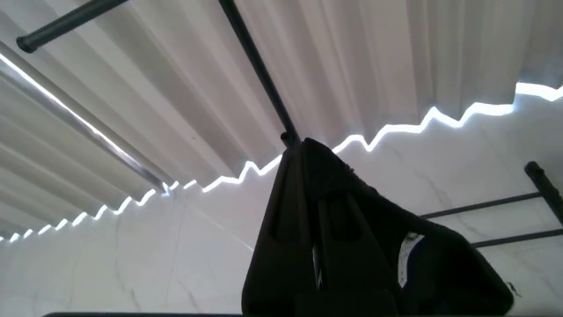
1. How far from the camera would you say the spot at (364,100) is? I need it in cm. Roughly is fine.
about 123 cm
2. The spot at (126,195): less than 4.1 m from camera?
yes
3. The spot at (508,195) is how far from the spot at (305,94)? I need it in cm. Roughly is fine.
about 87 cm
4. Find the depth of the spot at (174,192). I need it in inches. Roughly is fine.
about 66 in
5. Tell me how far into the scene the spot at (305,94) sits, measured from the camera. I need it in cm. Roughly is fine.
about 120 cm
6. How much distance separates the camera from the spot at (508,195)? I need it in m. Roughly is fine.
about 1.07 m
